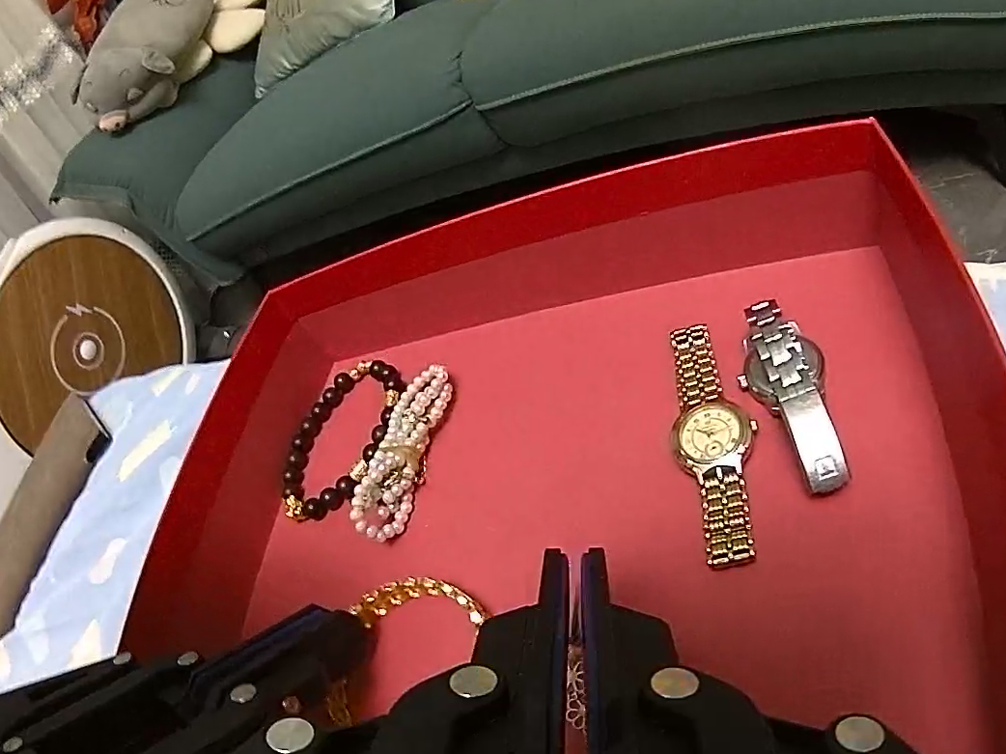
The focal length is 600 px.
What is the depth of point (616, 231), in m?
0.193
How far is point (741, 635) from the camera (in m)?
0.129
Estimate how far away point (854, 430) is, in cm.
14.5
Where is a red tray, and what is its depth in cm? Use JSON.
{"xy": [917, 596], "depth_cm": 11.5}
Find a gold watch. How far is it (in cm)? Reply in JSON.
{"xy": [713, 434], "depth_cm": 15.6}
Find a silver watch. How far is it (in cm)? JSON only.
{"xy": [783, 365], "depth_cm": 14.9}
